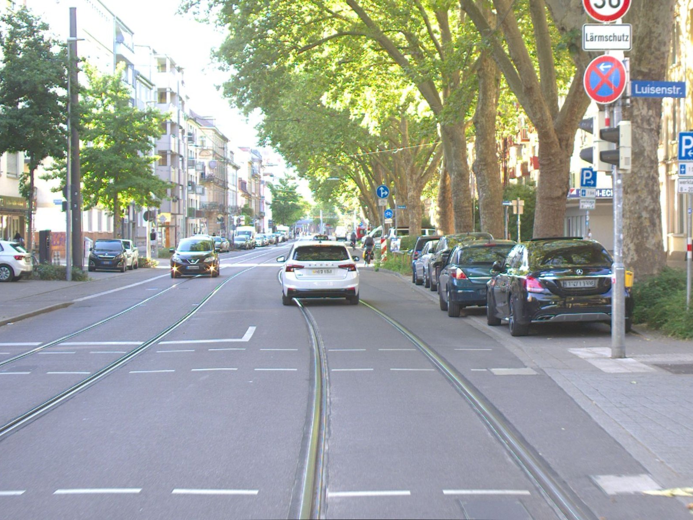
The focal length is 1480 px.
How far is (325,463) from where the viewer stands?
1019 centimetres

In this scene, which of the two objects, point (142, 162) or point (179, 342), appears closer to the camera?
point (179, 342)

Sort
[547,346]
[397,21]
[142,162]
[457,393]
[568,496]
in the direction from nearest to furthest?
[568,496] < [457,393] < [547,346] < [397,21] < [142,162]

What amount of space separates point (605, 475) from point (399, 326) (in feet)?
52.1

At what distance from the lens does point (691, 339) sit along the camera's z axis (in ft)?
69.3

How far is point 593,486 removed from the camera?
9.02 meters

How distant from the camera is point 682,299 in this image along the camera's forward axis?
23.4 metres

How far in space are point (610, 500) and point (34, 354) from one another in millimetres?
12579

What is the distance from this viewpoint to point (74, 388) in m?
15.4

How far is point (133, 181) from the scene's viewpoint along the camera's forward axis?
248 feet

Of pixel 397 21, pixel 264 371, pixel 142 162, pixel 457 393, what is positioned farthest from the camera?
pixel 142 162

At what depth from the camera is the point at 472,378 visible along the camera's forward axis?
16.0 m

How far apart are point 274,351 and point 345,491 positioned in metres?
10.7

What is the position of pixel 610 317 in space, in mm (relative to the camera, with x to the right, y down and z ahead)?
(3830, 828, 21504)

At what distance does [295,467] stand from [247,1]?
5091 cm

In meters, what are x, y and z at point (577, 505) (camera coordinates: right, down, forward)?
(1.31, 1.39, 8.42)

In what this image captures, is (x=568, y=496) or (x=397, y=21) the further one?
(x=397, y=21)

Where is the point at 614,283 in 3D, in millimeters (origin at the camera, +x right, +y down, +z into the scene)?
(3900, 333, 21543)

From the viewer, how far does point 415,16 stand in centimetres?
6137

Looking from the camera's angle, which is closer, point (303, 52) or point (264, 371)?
point (264, 371)

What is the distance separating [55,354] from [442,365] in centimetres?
542

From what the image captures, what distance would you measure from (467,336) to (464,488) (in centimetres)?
1351

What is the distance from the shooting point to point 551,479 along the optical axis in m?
9.38
